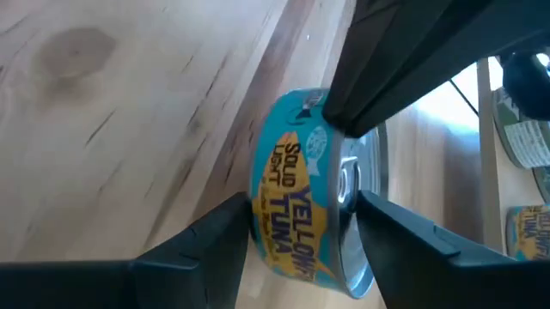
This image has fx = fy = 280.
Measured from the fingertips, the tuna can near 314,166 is 2.9 cm away.
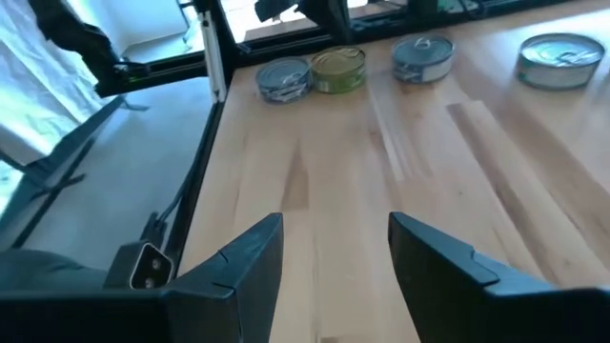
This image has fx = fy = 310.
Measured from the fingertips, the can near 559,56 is 42.3 cm away.
